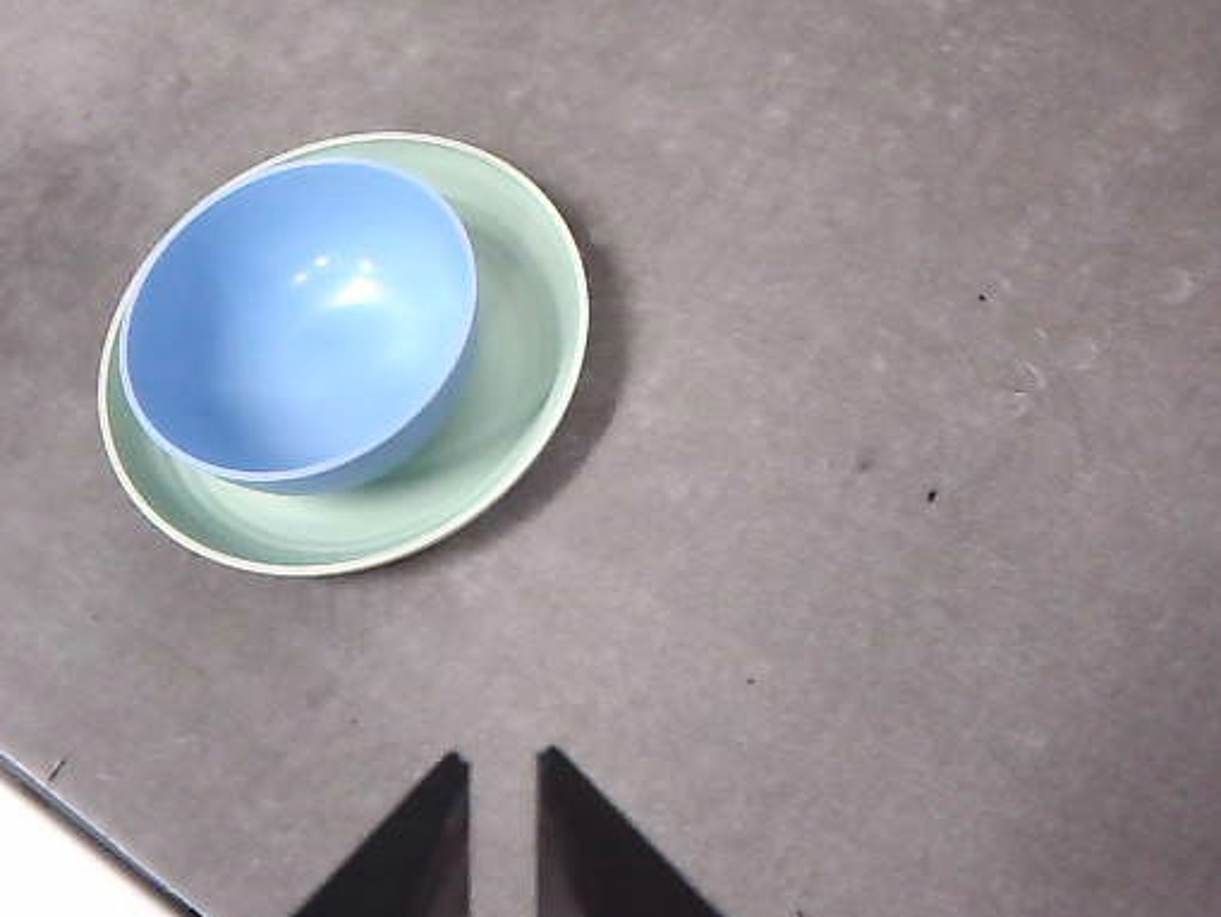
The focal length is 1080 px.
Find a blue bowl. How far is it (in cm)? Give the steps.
Position in the image: (295, 345)
Edge pixels: (123, 326), (470, 326)
Apparent size = 470 − 123 = 347 px
Actual size ≈ 12.8 cm
Depth = focal length × actual size / apparent size = 1080 × 12.8 / 347 = 39.8 cm
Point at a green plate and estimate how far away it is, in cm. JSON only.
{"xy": [535, 305], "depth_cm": 42.6}
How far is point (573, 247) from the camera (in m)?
0.410
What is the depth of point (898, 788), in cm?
33.9
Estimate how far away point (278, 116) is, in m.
0.512
